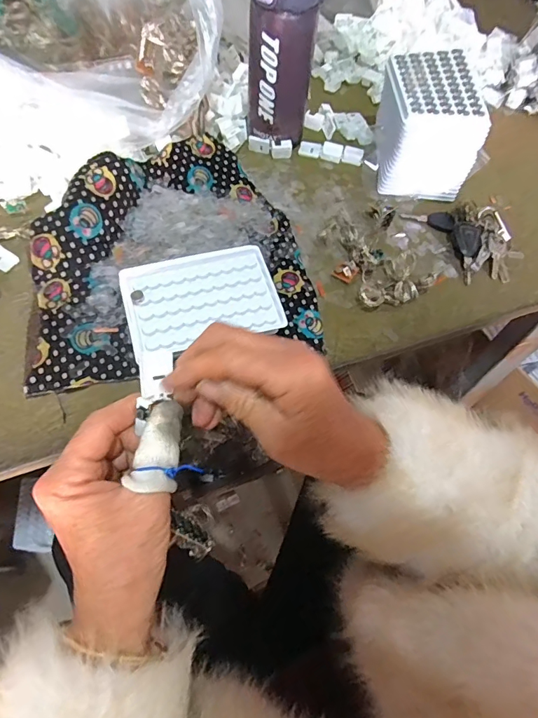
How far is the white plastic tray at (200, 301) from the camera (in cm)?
38.9
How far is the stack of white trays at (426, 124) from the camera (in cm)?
50.4
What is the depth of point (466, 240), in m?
0.464
